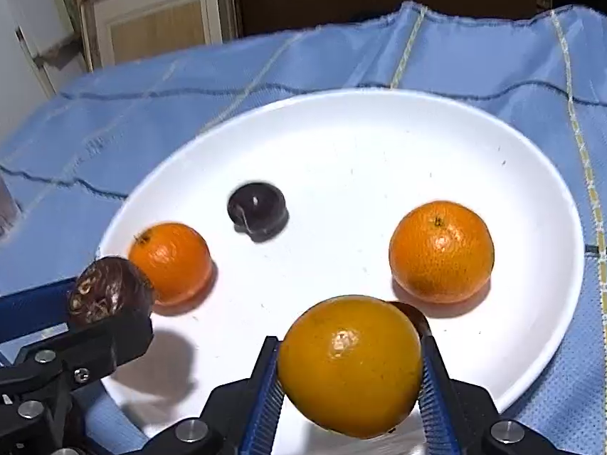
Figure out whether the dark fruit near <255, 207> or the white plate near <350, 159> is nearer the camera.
The dark fruit is the nearer one.

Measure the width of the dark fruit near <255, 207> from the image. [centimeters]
Best guess: 3.3 cm.

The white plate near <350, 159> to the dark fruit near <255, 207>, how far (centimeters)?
I get 8.0 cm.

